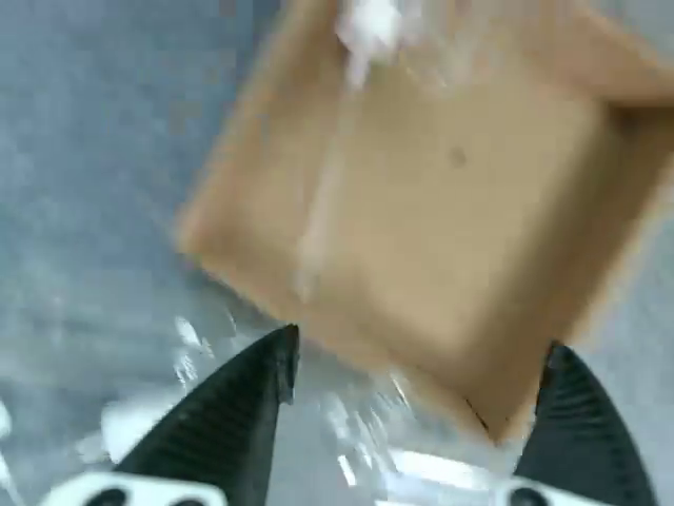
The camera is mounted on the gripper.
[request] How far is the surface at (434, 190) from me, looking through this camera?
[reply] 21.4 cm.
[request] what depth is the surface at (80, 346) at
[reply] 21.6 cm.
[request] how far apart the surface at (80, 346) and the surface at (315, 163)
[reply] 13.5 cm.
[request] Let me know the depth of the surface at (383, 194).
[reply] 21.4 cm.
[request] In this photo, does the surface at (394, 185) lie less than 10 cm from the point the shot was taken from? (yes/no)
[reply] No.
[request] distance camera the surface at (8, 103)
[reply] 20.9 cm.
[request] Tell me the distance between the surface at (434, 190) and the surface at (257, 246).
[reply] 8.4 cm.
